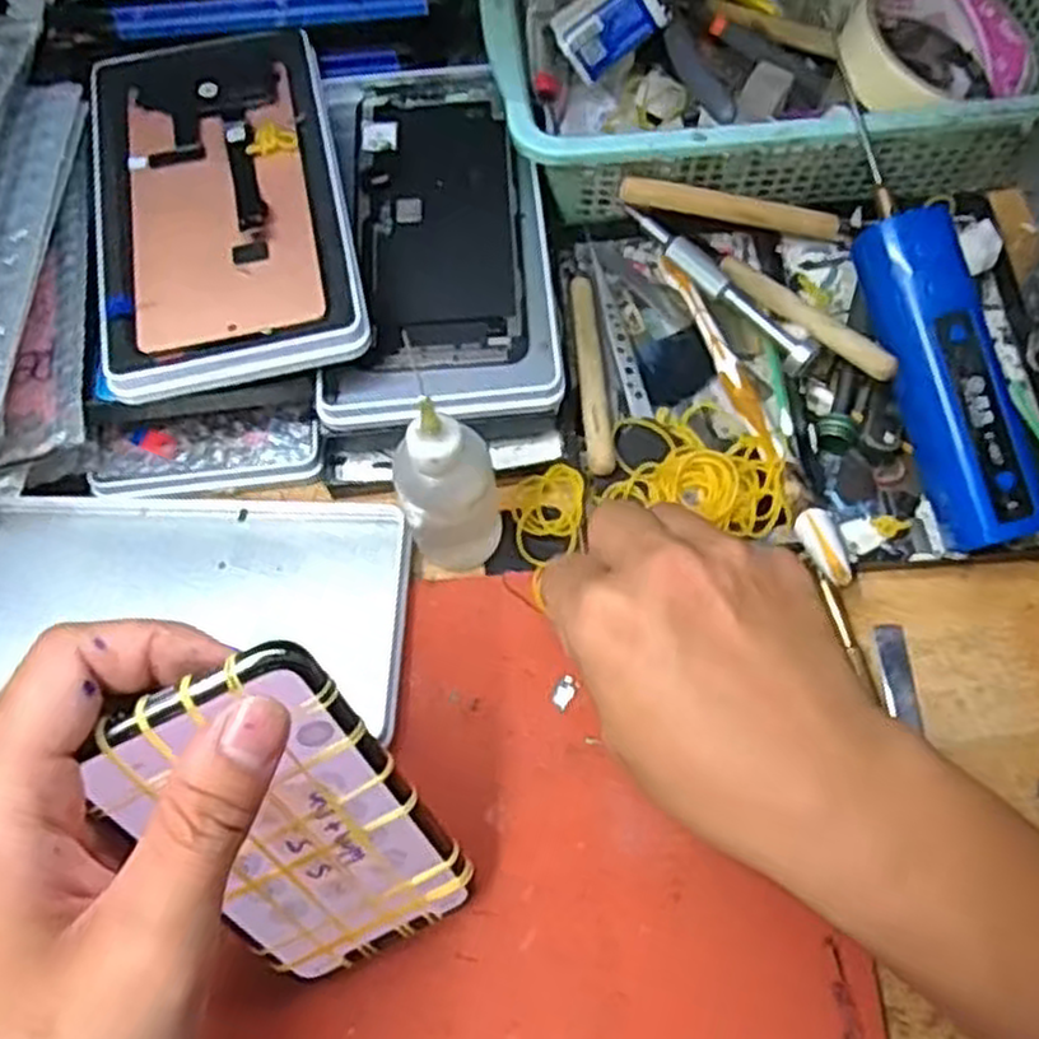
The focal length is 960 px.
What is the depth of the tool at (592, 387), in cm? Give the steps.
Edges: (583, 275), (602, 476)
Real size parallel to the image plane ≈ 8.8 cm
Apparent size = √((602 − 583)² + (476 − 275)²) = 202 px
Depth = focal length × real size ÷ apparent size = 960 × 8.8 ÷ 202 = 41.8 cm
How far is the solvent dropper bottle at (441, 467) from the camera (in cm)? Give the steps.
Edges: (406, 333), (453, 572)
Real size parallel to the image plane ≈ 8.8 cm
Apparent size = √((453 − 406)² + (572 − 333)²) = 244 px
Depth = focal length × real size ÷ apparent size = 960 × 8.8 ÷ 244 = 34.6 cm
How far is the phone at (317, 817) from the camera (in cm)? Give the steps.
Edges: (168, 689), (369, 952)
Real size parallel to the image plane ≈ 9.8 cm
Apparent size = √((369 − 168)² + (952 − 689)²) = 331 px
Depth = focal length × real size ÷ apparent size = 960 × 9.8 ÷ 331 = 28.4 cm
